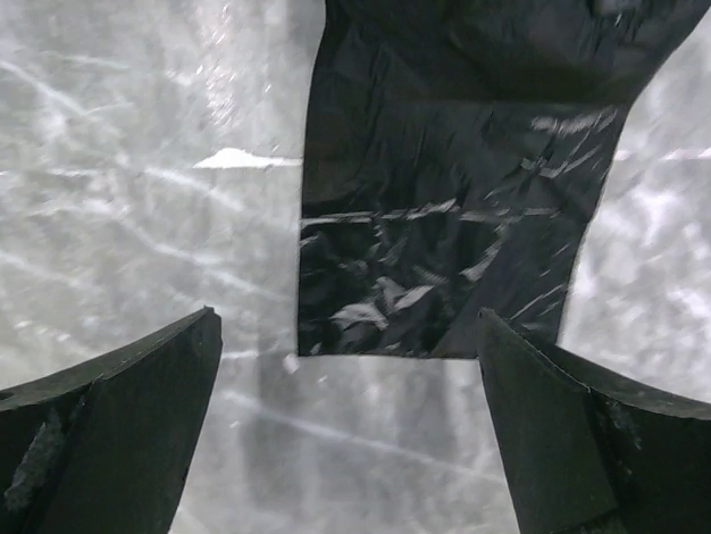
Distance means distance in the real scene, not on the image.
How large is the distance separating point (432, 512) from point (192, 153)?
0.193 m

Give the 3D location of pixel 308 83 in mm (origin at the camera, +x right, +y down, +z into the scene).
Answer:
(-18, -70, 171)

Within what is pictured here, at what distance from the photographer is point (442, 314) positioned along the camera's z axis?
0.625 ft

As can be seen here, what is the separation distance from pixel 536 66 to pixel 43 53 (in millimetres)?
187

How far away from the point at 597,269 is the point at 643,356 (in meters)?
0.048

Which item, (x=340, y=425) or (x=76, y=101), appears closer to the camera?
(x=76, y=101)

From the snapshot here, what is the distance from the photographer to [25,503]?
68 millimetres

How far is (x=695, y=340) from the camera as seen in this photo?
0.645ft

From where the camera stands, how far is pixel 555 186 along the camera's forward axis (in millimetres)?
181

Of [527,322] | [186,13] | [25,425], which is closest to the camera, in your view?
[25,425]

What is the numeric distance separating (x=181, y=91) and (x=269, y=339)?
0.104 meters

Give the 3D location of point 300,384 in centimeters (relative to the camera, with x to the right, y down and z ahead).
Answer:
(-2.4, 5.1, 19.5)

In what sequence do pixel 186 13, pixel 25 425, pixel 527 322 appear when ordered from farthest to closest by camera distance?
pixel 527 322 → pixel 186 13 → pixel 25 425

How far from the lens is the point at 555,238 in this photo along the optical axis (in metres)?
0.185

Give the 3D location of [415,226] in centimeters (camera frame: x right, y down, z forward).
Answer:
(2.4, -1.6, 18.3)

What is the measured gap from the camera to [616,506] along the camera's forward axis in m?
0.067

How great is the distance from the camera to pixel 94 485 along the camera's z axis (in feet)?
0.270

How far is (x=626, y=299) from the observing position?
0.629 feet

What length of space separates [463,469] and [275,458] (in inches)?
3.43

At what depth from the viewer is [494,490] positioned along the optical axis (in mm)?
209

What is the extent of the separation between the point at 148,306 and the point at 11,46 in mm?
108

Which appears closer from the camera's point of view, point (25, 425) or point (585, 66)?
point (25, 425)

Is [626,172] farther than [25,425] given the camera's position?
Yes
